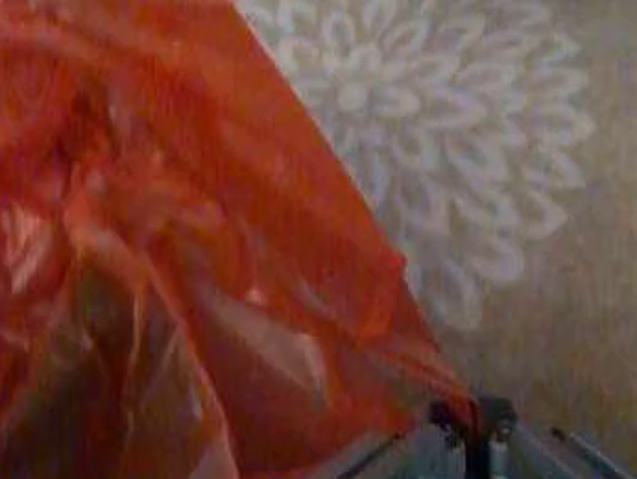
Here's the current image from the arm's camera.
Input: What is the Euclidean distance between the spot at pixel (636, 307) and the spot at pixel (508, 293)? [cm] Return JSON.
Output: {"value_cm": 9.4}
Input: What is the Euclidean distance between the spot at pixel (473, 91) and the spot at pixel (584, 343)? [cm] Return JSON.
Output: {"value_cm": 22.3}
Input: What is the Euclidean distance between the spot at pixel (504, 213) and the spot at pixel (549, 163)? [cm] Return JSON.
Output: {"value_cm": 5.8}
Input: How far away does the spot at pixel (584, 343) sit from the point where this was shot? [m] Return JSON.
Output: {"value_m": 0.406}
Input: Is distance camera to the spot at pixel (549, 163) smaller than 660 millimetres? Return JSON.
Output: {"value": true}
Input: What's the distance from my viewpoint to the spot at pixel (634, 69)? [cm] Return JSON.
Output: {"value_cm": 52.3}
